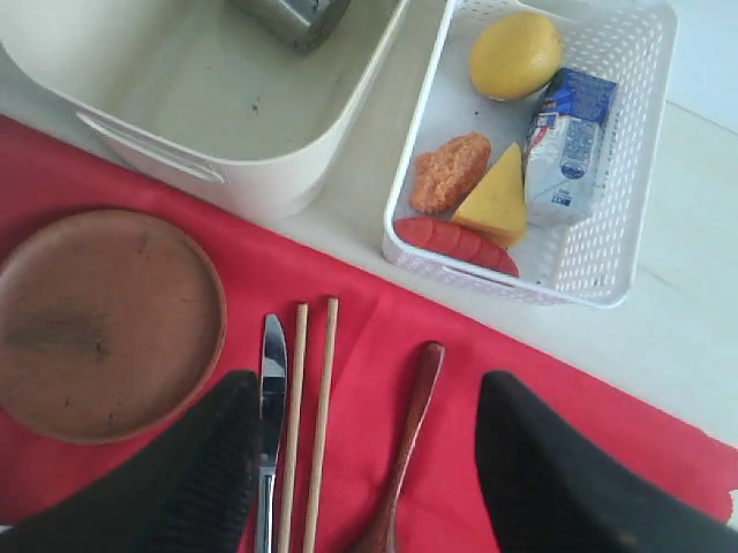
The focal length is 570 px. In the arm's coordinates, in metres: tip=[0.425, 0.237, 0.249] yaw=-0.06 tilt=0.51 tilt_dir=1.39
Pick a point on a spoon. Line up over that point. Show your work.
Spoon: at (381, 536)
Going straight down, the gripper lands at: (334, 364)
Gap right in the image ≈ 0.031 m
Gap up in the image ≈ -0.104 m
Image right, in the arm's axes = (cos(yaw), sin(yaw)) = (cos(-0.06), sin(-0.06)) = (0.998, -0.060)
Image up, in the arm's axes = (-sin(yaw), cos(yaw)) = (0.060, 0.998)
Move = gap right × image right + gap up × image up = 0.031 × (0.998, -0.060) + (-0.104) × (0.060, 0.998) = (0.025, -0.106) m
Goal = tip + move = (0.425, 0.237) + (0.025, -0.106) = (0.450, 0.131) m
Distance to move = √(0.025² + (-0.106)²) = 0.109 m
Already lined up (within 0.02 m)? 0.109 ≥ 0.02, so no
